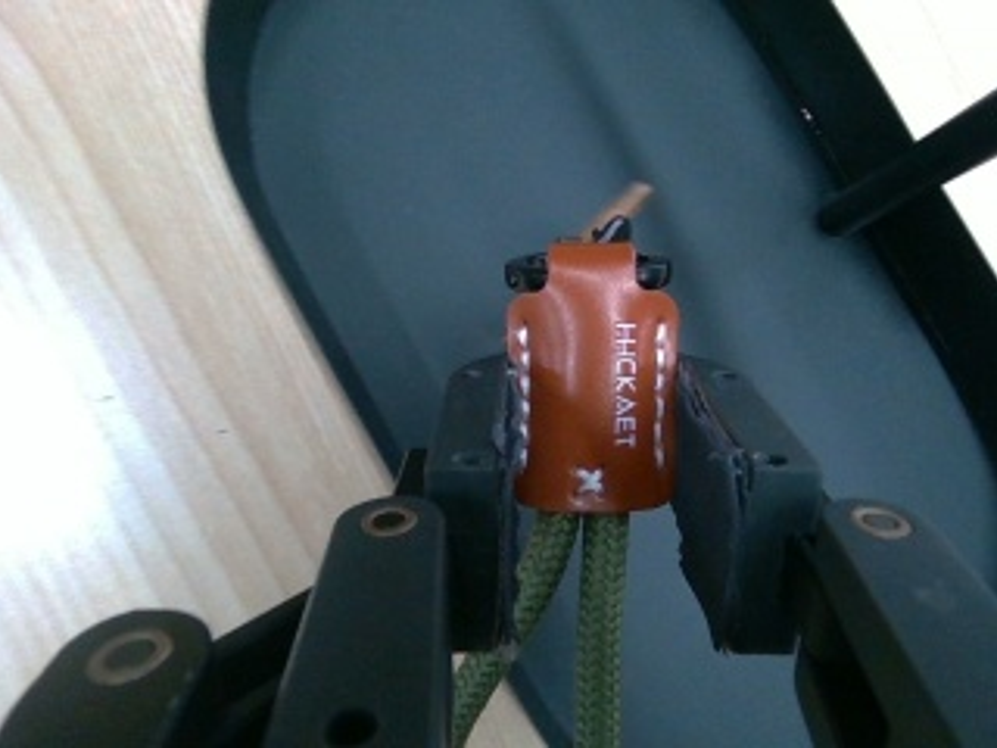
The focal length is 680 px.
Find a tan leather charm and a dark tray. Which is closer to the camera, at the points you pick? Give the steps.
Tan leather charm: pixel (593, 325), depth: about 8.9 cm
Dark tray: pixel (437, 129), depth: about 19.2 cm
Comparison: 8.9 < 19.2
Answer: tan leather charm
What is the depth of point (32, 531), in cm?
17.5
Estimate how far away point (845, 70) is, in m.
0.18
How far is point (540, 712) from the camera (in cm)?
18.1
